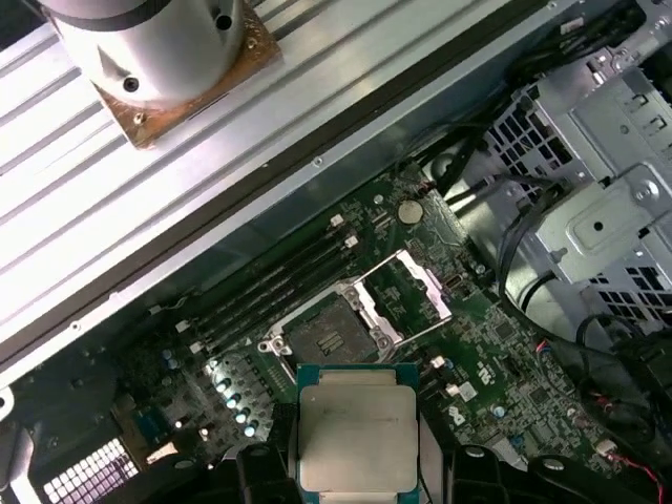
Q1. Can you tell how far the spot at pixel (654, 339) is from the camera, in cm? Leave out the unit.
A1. 27.2

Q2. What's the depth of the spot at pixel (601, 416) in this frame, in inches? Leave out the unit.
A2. 12.9

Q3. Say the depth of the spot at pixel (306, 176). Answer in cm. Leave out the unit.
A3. 19.6

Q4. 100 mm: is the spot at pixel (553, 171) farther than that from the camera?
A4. Yes.

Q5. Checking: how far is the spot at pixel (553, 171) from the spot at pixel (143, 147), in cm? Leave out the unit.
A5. 34.0

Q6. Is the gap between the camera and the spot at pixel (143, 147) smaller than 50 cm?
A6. Yes.

